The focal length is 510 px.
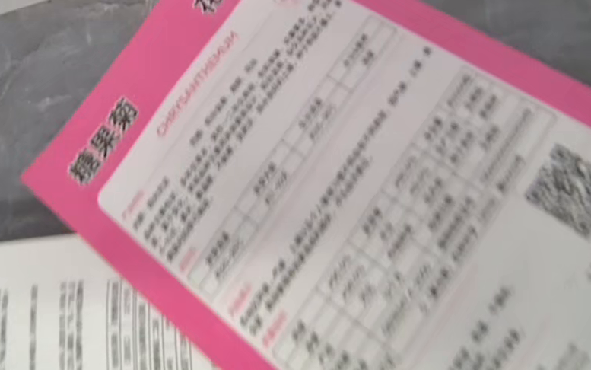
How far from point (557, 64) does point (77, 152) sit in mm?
141

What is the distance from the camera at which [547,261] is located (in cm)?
13.7

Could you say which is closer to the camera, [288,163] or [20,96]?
[288,163]

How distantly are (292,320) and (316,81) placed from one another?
0.207 feet

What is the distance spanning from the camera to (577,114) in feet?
0.47

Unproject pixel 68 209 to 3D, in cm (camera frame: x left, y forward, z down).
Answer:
(7.2, 15.2, 0.7)

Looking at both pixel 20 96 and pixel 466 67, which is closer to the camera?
pixel 466 67

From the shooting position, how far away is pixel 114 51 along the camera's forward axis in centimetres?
16.7

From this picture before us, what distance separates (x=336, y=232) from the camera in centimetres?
14.3

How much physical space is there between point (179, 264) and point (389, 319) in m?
0.06

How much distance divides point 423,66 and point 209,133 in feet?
0.21

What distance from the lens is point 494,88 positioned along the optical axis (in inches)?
5.72

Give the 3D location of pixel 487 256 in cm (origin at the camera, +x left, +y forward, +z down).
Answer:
(-4.6, 13.8, 1.6)

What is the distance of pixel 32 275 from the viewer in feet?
0.49

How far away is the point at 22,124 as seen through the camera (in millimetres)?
169

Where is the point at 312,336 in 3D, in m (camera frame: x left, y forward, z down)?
(-0.003, 0.139, 0.036)

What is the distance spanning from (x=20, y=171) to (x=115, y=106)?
0.143 feet

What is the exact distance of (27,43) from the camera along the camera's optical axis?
172mm

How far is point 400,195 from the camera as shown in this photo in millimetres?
142
